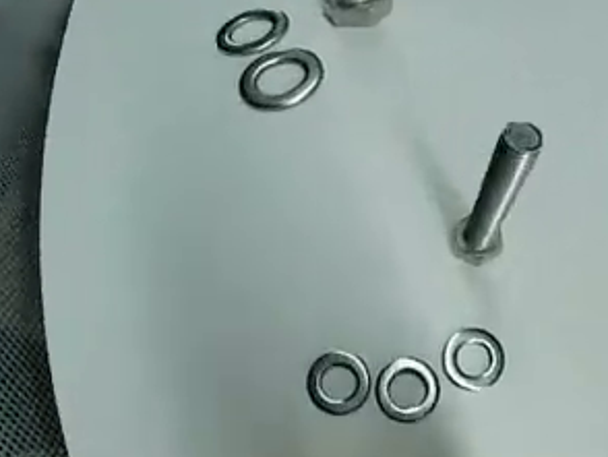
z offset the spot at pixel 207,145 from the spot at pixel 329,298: 3.7cm
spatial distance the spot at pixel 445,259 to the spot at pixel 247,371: 7.6cm
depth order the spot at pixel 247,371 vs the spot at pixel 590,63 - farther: the spot at pixel 590,63
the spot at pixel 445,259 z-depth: 14.0cm
